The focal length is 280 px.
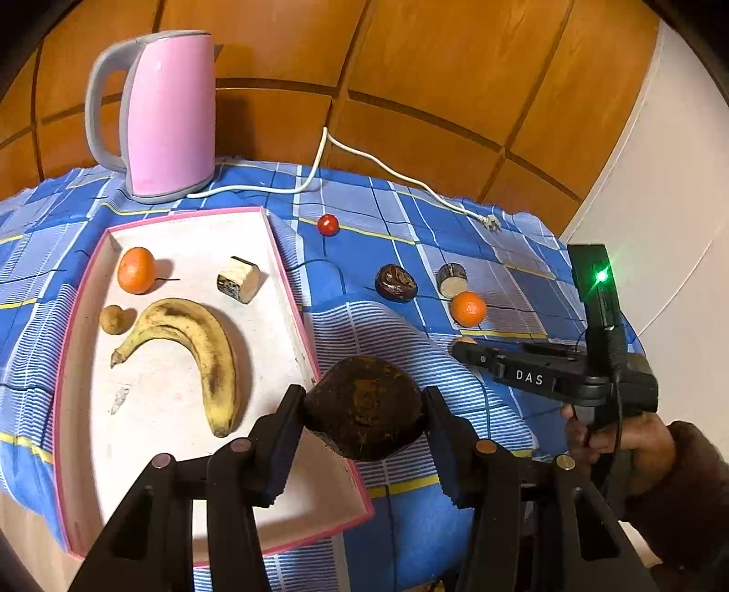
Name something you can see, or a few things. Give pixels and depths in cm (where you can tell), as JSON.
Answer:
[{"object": "pale cut chunk", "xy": [239, 278], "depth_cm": 20.0}, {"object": "big dark brown fruit", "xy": [364, 405], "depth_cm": 9.9}, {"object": "banana", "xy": [200, 346], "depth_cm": 15.7}, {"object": "little brown fruit", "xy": [112, 319]}]

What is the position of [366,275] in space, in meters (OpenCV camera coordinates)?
(0.004, -0.046, 0.300)

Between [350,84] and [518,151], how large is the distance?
1.339 feet

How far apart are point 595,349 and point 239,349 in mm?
243

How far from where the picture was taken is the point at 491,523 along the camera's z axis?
44 mm

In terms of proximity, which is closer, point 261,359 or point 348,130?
point 261,359

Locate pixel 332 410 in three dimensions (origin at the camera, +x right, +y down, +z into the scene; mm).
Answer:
(-11, 34, 99)

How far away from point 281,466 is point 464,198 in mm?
667

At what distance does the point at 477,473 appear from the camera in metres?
0.065

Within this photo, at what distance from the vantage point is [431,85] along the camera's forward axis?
0.379 meters

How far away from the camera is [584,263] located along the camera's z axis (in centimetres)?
13.0

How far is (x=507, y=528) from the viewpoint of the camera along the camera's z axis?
0.041m

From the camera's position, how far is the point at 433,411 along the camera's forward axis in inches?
3.77

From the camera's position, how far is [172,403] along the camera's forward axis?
0.150 meters

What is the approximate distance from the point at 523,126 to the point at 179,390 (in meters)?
0.744

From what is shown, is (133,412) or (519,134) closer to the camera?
(133,412)

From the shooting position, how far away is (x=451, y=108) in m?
0.420

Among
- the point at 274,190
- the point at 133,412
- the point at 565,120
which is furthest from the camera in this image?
the point at 565,120
